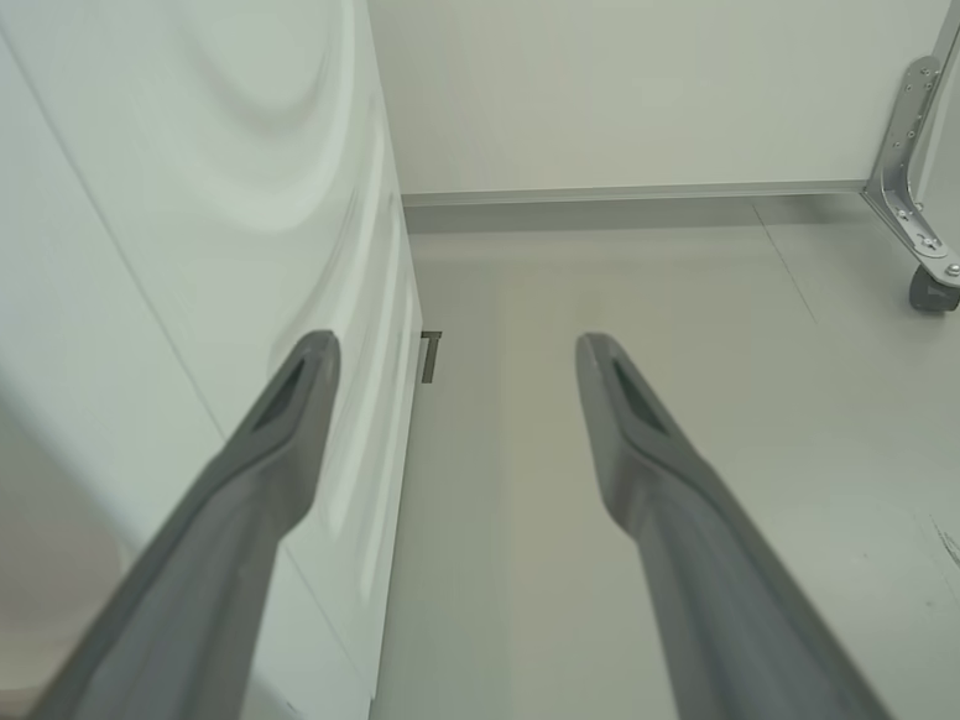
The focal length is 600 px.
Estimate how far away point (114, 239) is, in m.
0.174
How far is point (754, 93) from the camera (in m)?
0.696
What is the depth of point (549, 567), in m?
0.520
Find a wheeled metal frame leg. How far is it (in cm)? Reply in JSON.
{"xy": [943, 277], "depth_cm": 63.9}
